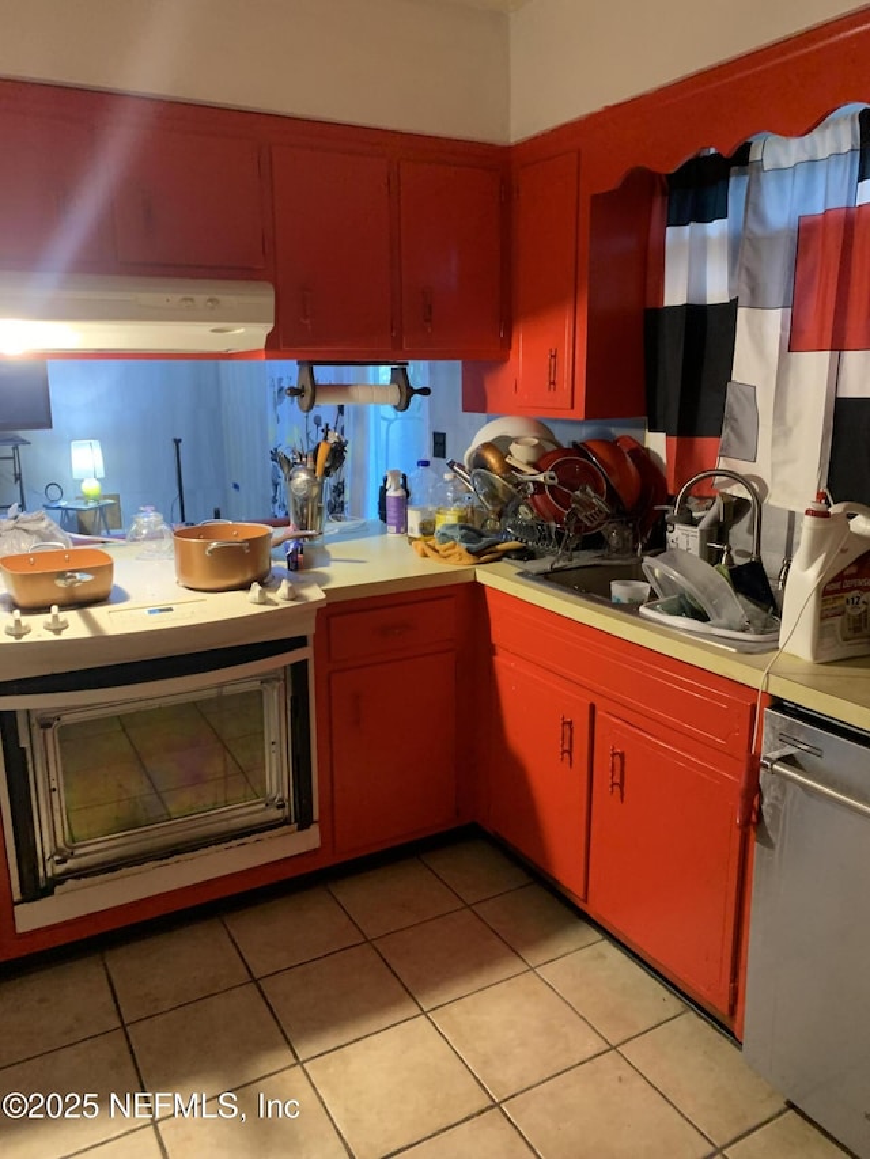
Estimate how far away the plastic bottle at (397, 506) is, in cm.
288.5
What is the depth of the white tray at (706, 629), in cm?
176.6
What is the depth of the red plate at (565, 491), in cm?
247.3
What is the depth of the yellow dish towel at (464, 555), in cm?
251.8
